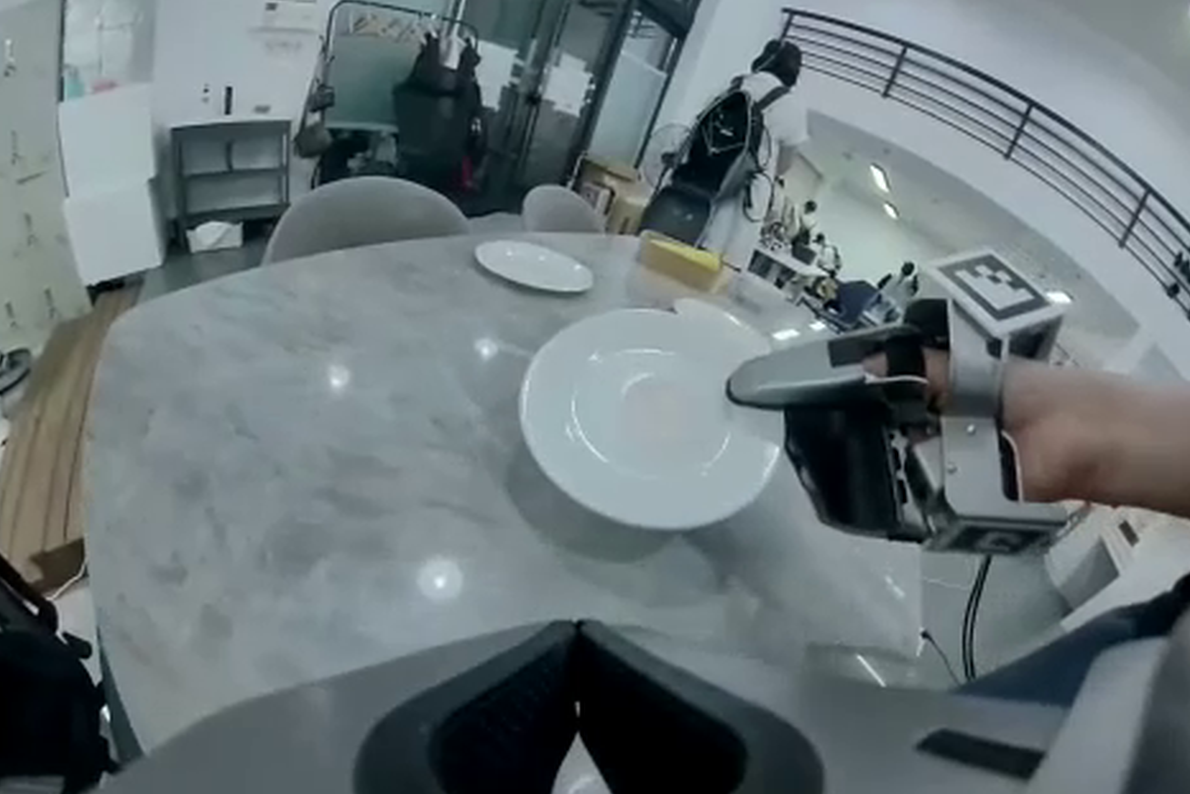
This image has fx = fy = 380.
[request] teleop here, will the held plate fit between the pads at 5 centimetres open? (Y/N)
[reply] N
